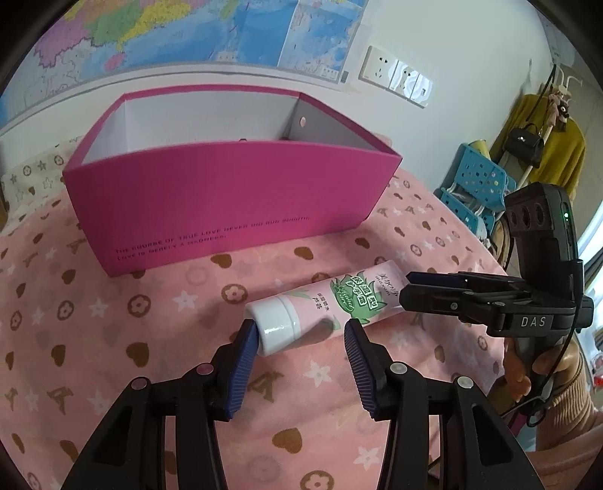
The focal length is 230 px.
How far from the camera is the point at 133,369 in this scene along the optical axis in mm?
111

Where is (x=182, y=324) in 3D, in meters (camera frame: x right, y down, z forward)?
(-0.084, 0.043, 0.145)

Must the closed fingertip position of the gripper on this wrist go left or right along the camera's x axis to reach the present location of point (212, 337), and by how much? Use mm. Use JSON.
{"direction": "left", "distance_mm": 61}

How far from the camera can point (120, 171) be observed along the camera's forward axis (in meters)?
0.10

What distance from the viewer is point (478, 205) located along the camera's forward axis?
0.66 metres

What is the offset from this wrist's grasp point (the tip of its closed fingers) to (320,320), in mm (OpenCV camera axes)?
(11, -1, 3)

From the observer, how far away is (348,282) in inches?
6.19

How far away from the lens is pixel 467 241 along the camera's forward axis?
1.142 feet

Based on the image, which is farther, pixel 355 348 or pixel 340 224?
pixel 340 224

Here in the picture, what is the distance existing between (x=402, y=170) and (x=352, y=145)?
0.29 m

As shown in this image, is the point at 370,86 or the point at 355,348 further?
the point at 370,86

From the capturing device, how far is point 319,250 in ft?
0.76

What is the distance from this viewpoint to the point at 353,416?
0.13m

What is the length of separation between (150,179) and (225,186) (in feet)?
0.17

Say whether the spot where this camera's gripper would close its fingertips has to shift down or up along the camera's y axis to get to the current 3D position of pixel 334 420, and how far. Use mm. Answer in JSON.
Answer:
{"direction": "down", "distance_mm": 68}

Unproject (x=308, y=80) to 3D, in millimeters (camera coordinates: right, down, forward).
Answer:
(12, -332, 325)

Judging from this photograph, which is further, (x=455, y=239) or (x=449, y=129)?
(x=449, y=129)

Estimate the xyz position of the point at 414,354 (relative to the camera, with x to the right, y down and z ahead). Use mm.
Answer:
(97, 79, 173)

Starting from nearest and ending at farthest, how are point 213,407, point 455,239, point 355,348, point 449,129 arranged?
point 213,407
point 355,348
point 455,239
point 449,129

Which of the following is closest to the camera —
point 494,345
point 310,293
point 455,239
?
point 310,293

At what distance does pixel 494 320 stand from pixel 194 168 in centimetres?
21.1

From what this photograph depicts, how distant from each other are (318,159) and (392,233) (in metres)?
0.17

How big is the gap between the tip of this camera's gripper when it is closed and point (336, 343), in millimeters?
51

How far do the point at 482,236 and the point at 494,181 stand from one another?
0.25 metres

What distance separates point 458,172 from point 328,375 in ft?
2.96

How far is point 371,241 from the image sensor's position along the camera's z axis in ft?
0.87

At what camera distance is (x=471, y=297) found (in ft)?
0.40
